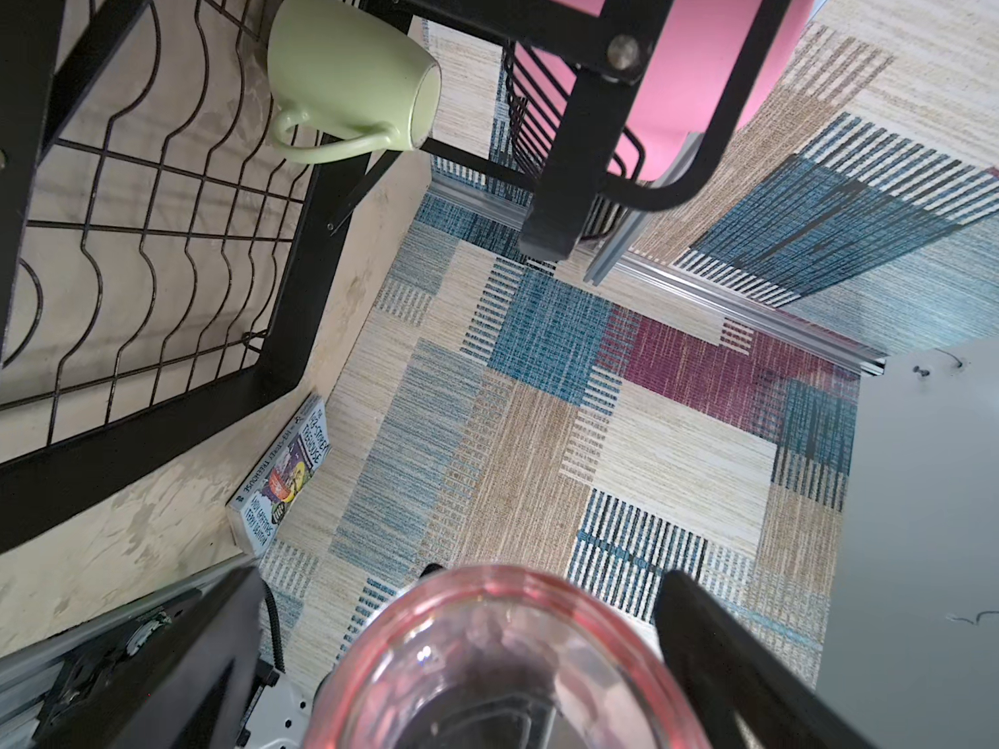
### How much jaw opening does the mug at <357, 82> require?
0.116 m

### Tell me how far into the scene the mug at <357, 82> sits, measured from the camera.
0.293 m

